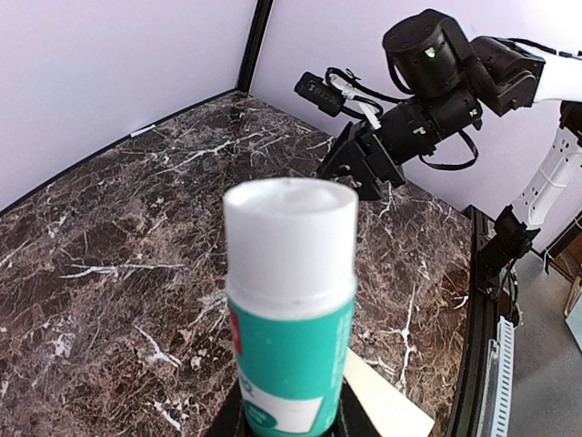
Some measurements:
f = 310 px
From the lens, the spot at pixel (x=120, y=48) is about 43.6cm away.
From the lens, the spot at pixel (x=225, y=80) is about 79.4cm away.
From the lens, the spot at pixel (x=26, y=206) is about 37.2cm away.
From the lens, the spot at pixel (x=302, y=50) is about 74.1cm away.
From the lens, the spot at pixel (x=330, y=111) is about 30.6cm away.
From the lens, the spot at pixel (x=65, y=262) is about 34.1cm away.
